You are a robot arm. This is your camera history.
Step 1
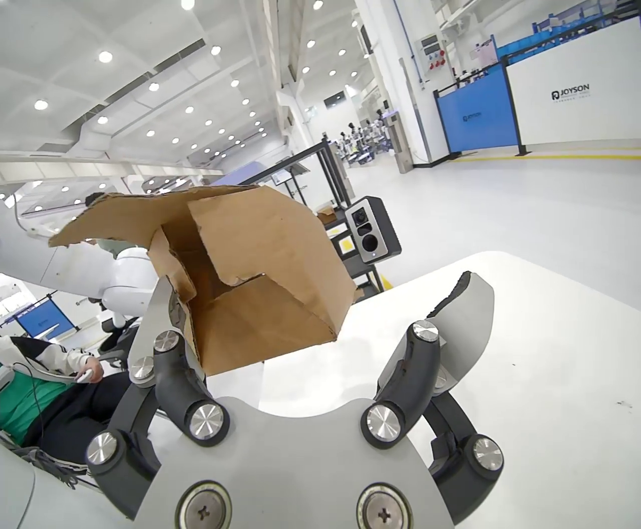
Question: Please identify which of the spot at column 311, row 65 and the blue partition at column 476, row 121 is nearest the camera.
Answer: Pretty sure it's the blue partition at column 476, row 121.

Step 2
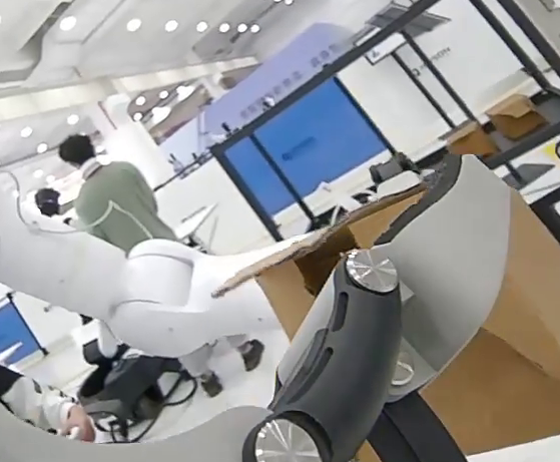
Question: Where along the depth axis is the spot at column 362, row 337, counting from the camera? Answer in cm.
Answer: Around 8 cm.

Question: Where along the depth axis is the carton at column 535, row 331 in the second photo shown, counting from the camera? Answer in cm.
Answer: 17 cm from the camera.

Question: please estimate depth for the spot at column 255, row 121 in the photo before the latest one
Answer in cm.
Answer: 558 cm, roughly.

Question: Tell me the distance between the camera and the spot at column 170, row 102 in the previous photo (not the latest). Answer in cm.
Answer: 442 cm from the camera.

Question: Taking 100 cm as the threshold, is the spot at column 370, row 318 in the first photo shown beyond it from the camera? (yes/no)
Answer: No.

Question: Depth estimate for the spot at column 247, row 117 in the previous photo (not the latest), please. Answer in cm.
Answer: Looks like 553 cm.

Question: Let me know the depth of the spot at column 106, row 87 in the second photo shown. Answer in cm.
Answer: Its depth is about 587 cm.

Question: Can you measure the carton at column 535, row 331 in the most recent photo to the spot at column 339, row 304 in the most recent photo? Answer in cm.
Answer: Estimated: 10 cm.

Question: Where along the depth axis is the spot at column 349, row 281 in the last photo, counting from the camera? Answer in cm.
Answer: Depth: 9 cm.

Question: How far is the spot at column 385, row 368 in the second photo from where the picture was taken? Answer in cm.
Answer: Its depth is about 8 cm.

